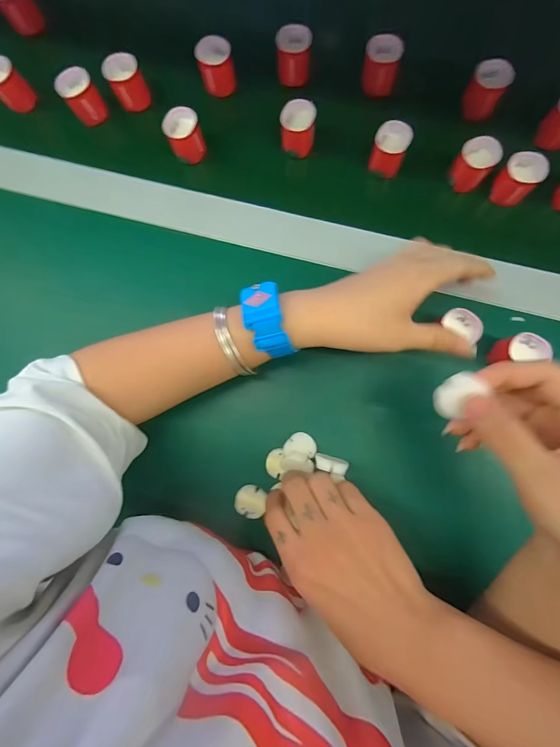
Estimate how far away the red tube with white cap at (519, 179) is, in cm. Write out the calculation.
Edges: (492, 203), (541, 153)
Physical size ≈ 6.2 cm
Apparent size = √((541 - 492)² + (203 - 153)²) = 70 px
Focal length ≈ 350 px
Distance = focal length · physical size / apparent size = 350 · 6.2 / 70 = 31.0 cm
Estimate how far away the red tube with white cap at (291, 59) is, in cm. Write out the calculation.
Edges: (293, 24), (293, 87)
Physical size ≈ 6.1 cm
Apparent size = 87 - 24 = 63 px
Distance = focal length · physical size / apparent size = 350 · 6.1 / 63 = 33.9 cm
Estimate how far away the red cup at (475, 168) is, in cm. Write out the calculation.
Edges: (497, 140), (452, 191)
Physical size ≈ 6.1 cm
Apparent size = √((497 - 452)² + (191 - 140)²) = 68 px
Distance = focal length · physical size / apparent size = 350 · 6.1 / 68 = 31.4 cm
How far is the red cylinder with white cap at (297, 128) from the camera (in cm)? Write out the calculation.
Edges: (299, 98), (294, 156)
Physical size ≈ 5.5 cm
Apparent size = √((299 - 294)² + (156 - 98)²) = 58 px
Distance = focal length · physical size / apparent size = 350 · 5.5 / 58 = 33.2 cm
